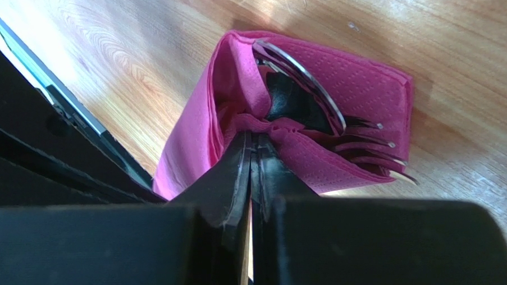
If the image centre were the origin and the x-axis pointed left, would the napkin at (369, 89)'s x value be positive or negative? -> negative
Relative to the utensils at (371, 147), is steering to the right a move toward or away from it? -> toward
